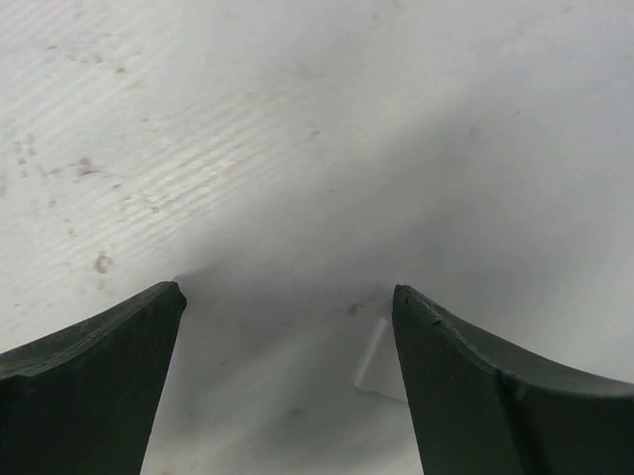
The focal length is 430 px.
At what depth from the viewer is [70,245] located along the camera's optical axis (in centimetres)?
14.0

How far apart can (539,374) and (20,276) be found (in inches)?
6.05

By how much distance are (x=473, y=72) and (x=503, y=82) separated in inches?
0.40

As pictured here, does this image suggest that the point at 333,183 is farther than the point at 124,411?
Yes

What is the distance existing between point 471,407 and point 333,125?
0.295 feet

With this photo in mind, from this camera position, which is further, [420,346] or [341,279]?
[341,279]

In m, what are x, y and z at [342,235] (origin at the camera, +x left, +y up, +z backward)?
(-0.008, 0.001, -0.142)

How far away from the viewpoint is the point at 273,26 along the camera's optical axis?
132mm

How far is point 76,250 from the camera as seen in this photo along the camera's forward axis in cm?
14.0

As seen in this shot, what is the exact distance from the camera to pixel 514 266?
0.144m

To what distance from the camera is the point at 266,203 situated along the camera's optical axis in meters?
0.139

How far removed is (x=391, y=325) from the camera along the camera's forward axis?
0.479 feet

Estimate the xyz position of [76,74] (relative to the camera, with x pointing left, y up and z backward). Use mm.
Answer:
(76, 52, -132)

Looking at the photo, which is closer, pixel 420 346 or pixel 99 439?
pixel 99 439

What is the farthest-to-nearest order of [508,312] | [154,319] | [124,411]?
1. [508,312]
2. [154,319]
3. [124,411]

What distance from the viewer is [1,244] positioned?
0.139 m

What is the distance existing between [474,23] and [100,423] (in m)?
0.149

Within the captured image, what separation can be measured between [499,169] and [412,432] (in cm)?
9.4

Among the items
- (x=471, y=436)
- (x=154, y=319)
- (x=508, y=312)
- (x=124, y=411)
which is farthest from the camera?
(x=508, y=312)

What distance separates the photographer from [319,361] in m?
0.147

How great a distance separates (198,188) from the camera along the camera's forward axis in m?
0.138

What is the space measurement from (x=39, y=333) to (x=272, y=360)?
0.081 metres

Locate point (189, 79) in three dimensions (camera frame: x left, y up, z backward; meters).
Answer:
(0.040, 0.050, -0.133)
